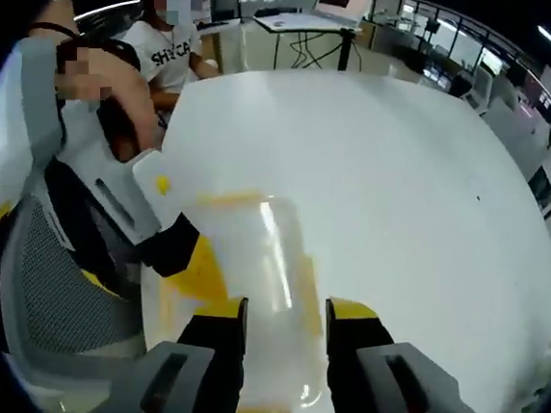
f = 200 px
(1) What's the depth to point (303, 124)? Tell me briefly.
Solution: By my estimate, point (303, 124) is 13.4 inches from the camera.
(2) How much distance separates the camera from point (380, 56)? Tell me briefly.
Solution: Measured from the camera, point (380, 56) is 116.6 inches away.
(3) What distance separates point (432, 245) from the camera? Tell me briefly.
Solution: Measured from the camera, point (432, 245) is 8.6 inches away.
(4) What's the extra depth of point (421, 130) beyond point (318, 208)? Answer in a sentence.
Solution: The depth of point (421, 130) minus the depth of point (318, 208) comes out to 4.4 inches.
(5) Depth reading at point (256, 350)? Answer in a sentence.
Solution: The estimated depth of point (256, 350) from the camera is 6.5 inches.
(6) From this vantage point, how far off is point (287, 90)? Tell me briefly.
Solution: Point (287, 90) sits 16.3 inches from the camera.
